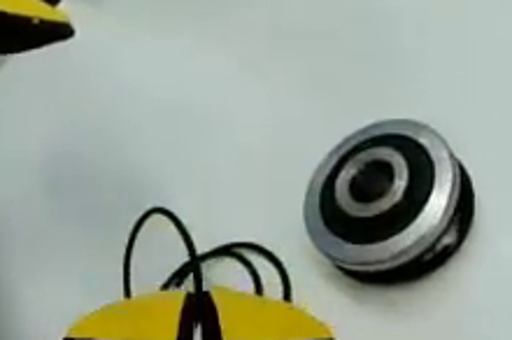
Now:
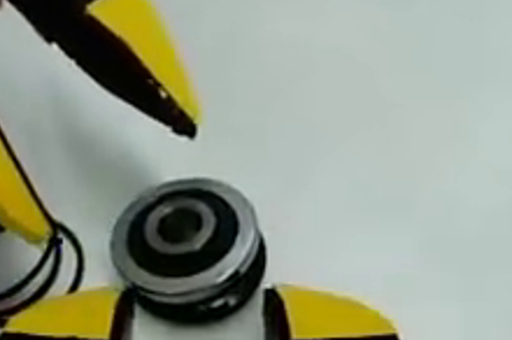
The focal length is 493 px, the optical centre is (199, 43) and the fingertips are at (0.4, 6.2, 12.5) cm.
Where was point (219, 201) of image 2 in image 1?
[405, 140]
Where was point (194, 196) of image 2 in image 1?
[376, 145]
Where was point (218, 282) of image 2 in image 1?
[426, 221]
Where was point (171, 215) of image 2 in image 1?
[358, 174]
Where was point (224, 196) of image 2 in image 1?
[407, 133]
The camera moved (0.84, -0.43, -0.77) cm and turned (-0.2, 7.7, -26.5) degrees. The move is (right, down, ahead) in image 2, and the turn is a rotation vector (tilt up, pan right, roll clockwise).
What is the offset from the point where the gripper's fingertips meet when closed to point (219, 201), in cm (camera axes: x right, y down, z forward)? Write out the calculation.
Match in image 1: (405, 140)
Lens distortion: too large to triangulate
Depth ~ 13.3 cm
Right of the camera ~ 0.6 cm
Down from the camera ~ 4.4 cm
Offset = (right, down, depth) - fingertips = (0.6, 4.4, 13.3) - (0.4, 6.2, 12.5) = (0.2, -1.8, 0.8) cm
Would closing now pinch that exact spot? maybe
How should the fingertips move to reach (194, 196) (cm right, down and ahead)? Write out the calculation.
Match in image 1: (376, 145)
Lens distortion: too large to triangulate
Depth ~ 13.6 cm
Right of the camera ~ -0.1 cm
Down from the camera ~ 4.4 cm
Offset = (right, down, depth) - fingertips = (-0.1, 4.4, 13.6) - (0.4, 6.2, 12.5) = (-0.5, -1.8, 1.1) cm
Would closing now pinch that exact spot? maybe
